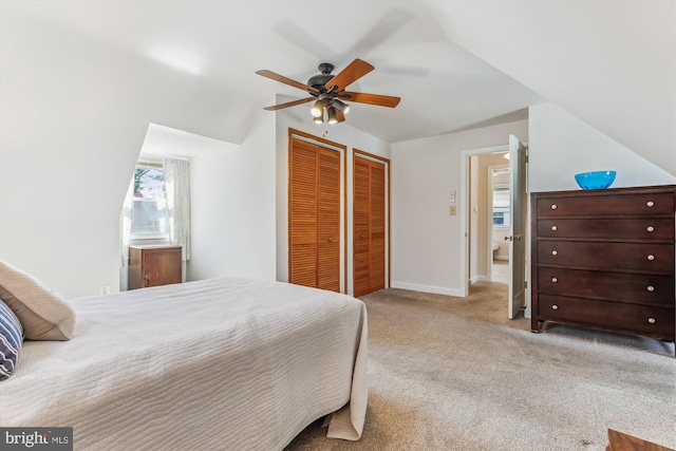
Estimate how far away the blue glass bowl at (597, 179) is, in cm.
281.2
